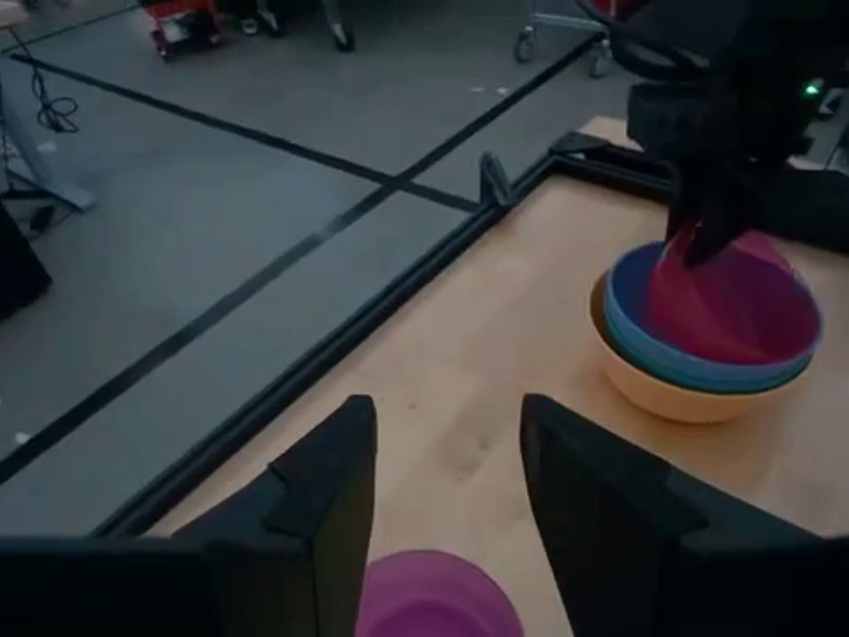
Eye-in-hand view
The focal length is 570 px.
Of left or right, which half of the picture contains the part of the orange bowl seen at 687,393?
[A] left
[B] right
B
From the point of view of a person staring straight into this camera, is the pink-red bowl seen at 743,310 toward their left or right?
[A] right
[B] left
B
